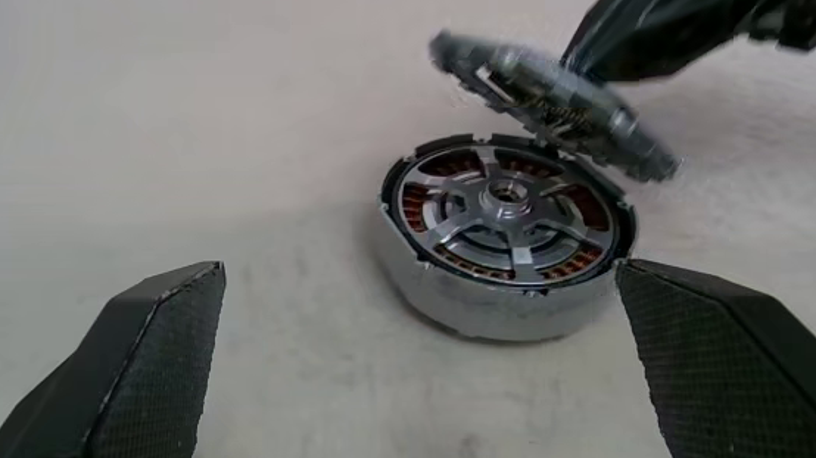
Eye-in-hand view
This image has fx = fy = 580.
How long is the lid? Use centimetres. Roughly is fine.
8
I'm trying to figure out if the lid or the spoked rotor is closer to the camera. Which?
lid
